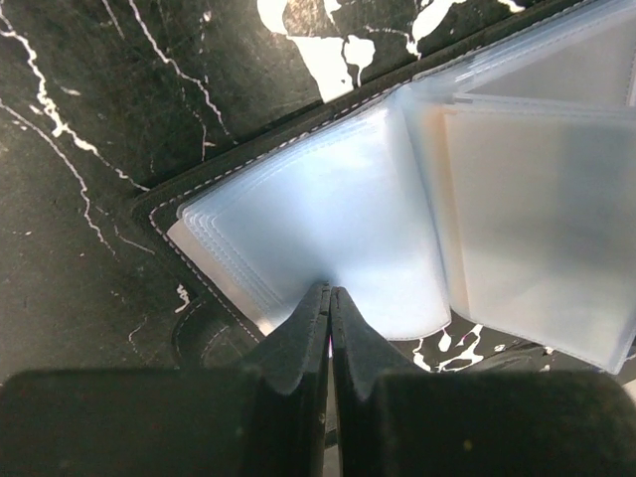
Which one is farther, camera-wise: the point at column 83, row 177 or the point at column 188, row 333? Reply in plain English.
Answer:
Looks like the point at column 188, row 333.
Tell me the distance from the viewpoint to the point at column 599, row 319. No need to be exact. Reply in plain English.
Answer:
It's 122 mm away.
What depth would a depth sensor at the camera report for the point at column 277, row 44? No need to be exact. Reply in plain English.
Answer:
It's roughly 98 mm from the lens.
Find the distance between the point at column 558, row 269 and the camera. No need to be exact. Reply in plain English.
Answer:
Somewhere near 119 mm.
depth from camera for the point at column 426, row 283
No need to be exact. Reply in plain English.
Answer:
Maybe 156 mm.
